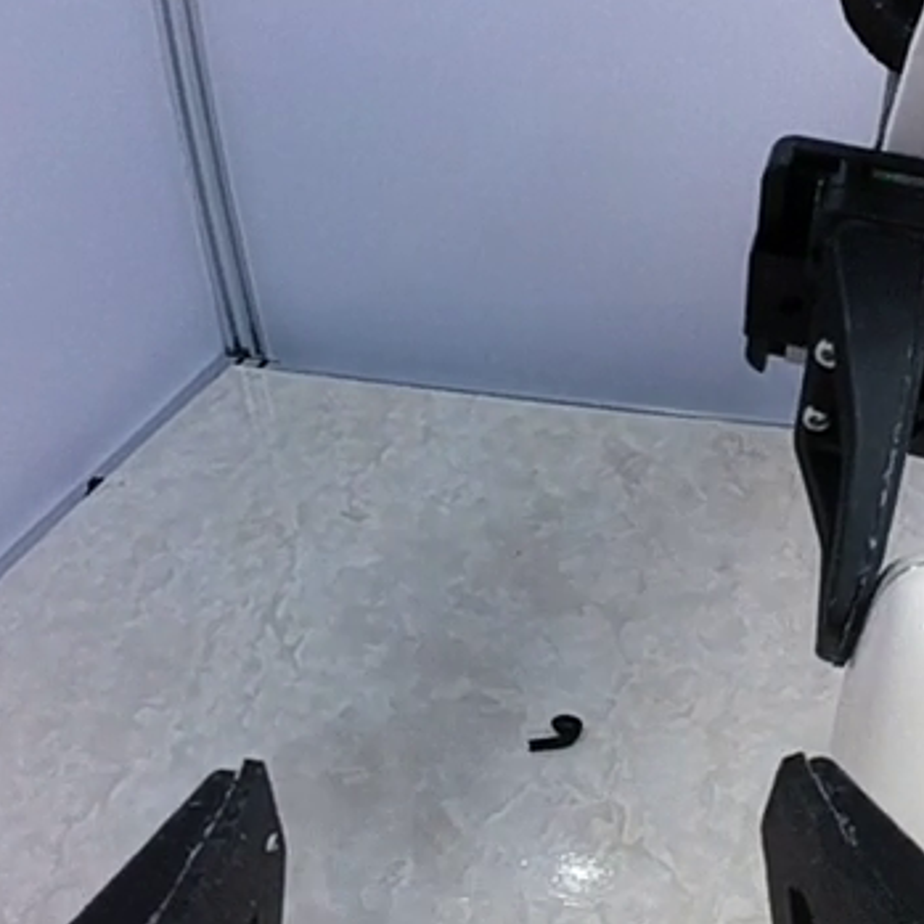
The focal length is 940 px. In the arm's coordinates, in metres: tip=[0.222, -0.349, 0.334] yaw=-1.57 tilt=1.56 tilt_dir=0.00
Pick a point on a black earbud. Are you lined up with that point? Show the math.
Black earbud: at (559, 732)
Spot straight below the gripper: below the picture
Error right in the picture ≈ -0.002 m
Error up in the picture ≈ 0.273 m
Picture right, in the arm's axes = (cos(yaw), sin(yaw)) = (cos(-1.57), sin(-1.57)) = (0.001, -1.000)
Picture up, in the arm's axes = (-sin(yaw), cos(yaw)) = (1.000, 0.001)
Move = error right * picture right + error up * picture up = -0.002 * (0.001, -1.000) + 0.273 * (1.000, 0.001) = (0.273, 0.002) m
Target = tip + move = (0.222, -0.349) + (0.273, 0.002) = (0.495, -0.347) m
Distance to move = sqrt(0.273^2 + 0.002^2) = 0.273 m
Lined up (within 0.02 m)? 0.273 >= 0.02, so no
